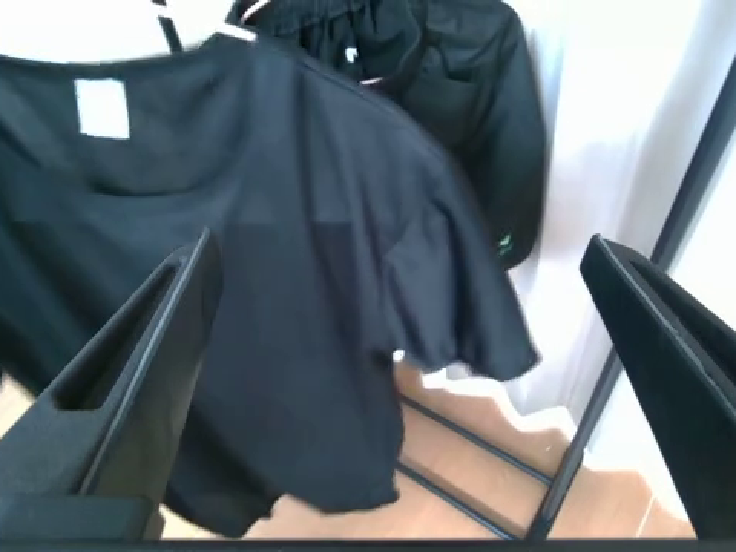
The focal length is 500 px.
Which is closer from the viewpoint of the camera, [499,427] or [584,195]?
[584,195]

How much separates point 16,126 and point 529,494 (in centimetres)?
119.6

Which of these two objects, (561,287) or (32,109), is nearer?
(32,109)

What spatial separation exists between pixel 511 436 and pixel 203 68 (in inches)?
46.11

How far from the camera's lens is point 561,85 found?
0.597 m

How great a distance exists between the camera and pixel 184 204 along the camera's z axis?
1.109 ft

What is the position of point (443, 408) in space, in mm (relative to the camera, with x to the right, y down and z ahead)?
(200, 354, 1314)

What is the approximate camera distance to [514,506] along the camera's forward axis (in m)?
1.130

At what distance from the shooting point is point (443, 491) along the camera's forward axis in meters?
1.167

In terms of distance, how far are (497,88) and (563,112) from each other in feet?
0.306

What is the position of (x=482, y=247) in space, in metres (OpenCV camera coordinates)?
(0.077, -0.019, 0.337)

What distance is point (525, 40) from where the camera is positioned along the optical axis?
1.881 feet

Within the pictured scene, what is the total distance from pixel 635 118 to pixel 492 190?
19.6cm

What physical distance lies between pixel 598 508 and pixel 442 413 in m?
0.417

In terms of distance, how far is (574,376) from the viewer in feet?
3.602

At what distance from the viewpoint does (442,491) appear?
1166 mm

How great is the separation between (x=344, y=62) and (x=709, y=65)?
0.392 meters

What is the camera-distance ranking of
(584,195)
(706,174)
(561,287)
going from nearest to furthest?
(706,174) < (584,195) < (561,287)

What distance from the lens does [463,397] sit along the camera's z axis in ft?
4.355

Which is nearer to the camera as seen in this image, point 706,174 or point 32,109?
point 32,109

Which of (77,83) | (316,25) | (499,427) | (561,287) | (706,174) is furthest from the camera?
(499,427)

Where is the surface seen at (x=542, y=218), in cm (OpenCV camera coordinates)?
(26.7, -8.9, 75.8)

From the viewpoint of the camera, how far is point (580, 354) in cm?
103.3
